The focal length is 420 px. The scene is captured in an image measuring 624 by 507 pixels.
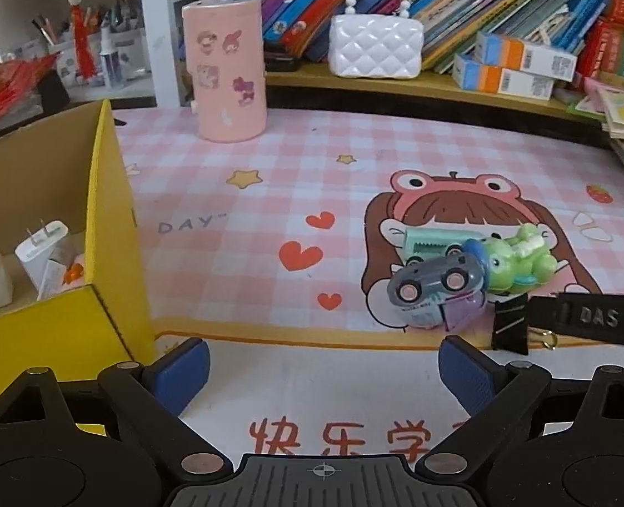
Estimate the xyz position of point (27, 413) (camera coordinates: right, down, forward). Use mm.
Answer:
(-66, 37, 74)

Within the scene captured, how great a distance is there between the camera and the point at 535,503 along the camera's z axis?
1.82 inches

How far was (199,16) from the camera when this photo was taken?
0.360 meters

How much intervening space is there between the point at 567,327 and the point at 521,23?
52.6 centimetres

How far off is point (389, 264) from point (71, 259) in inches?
9.10

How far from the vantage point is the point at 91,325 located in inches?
5.70

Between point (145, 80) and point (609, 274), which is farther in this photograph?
point (145, 80)

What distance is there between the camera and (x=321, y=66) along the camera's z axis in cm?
54.0

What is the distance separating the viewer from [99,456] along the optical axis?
0.059 m

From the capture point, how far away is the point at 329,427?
21.6 cm

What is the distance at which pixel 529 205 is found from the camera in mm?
373

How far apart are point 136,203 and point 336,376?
0.253 meters

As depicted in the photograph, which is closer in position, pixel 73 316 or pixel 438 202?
pixel 73 316

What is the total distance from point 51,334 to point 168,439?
0.104 metres

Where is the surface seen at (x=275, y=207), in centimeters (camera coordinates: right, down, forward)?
(-3.2, -4.0, 36.4)

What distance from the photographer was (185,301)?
0.926 feet

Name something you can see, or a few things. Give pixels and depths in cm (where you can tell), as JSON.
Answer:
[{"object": "pink cylinder", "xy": [227, 70], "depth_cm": 39.8}, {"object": "white quilted purse", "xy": [376, 44], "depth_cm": 47.9}, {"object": "white plug", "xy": [44, 247], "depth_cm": 24.7}, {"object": "yellow box", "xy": [101, 204]}, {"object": "green frog toy", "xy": [518, 264], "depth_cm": 26.6}, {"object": "black binder clip", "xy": [510, 329], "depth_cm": 25.0}]

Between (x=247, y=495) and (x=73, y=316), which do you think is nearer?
(x=247, y=495)
